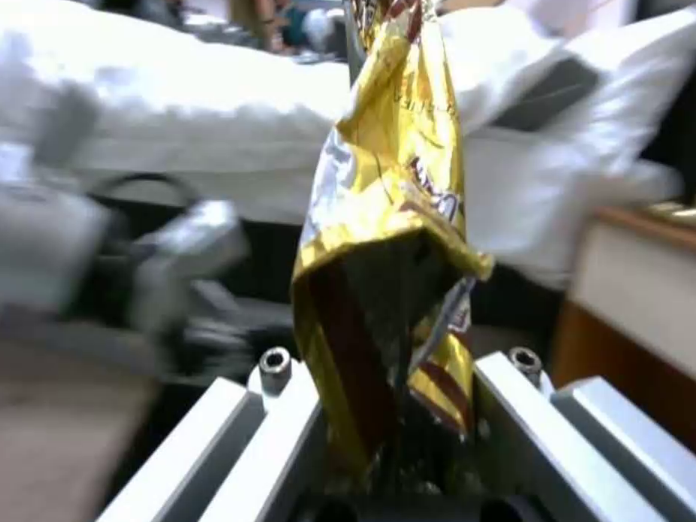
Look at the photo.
nearer of the spot at pixel <658, 168> and the spot at pixel <73, 43>:
the spot at pixel <73, 43>
nearer of the spot at pixel <674, 93> and the spot at pixel <22, 455>:
the spot at pixel <22, 455>
estimated depth of the spot at pixel <246, 116>:
601 mm
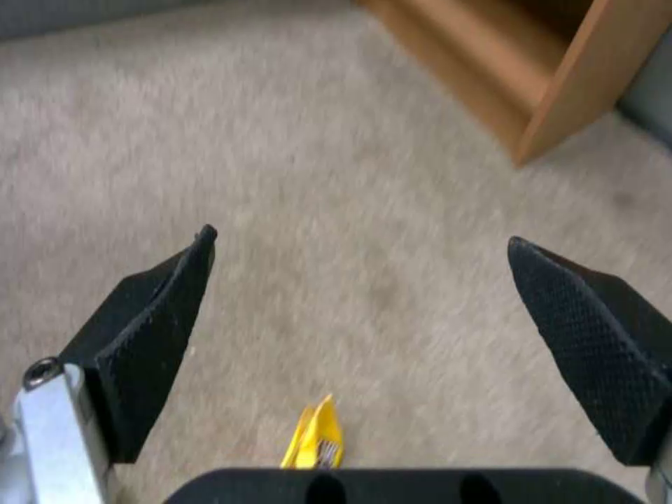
nearer of the spot at pixel <627, 457> and the spot at pixel <449, 455>:
the spot at pixel <627, 457>
nearer of the spot at pixel <151, 284> and the spot at pixel <185, 233>:
the spot at pixel <151, 284>
estimated depth of the spot at pixel <171, 325>:
92 mm
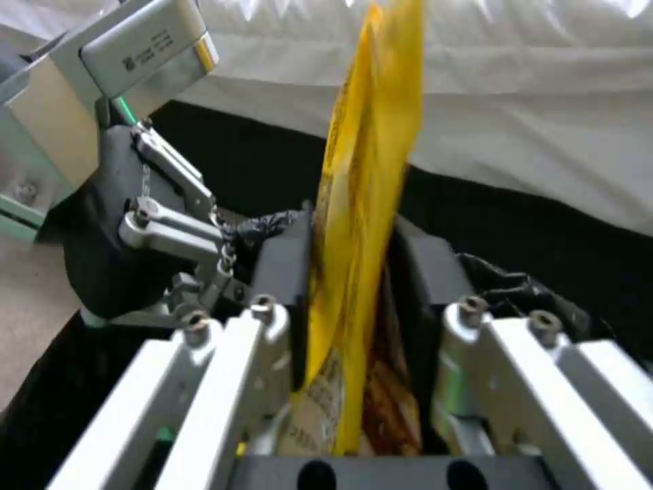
nearer of the spot at pixel <414, 203> and the spot at pixel <507, 102>:
the spot at pixel <507, 102>
nearer of the spot at pixel <598, 27> and the spot at pixel <230, 158>:
the spot at pixel <598, 27>
estimated depth of the spot at pixel <471, 114>:
368 mm
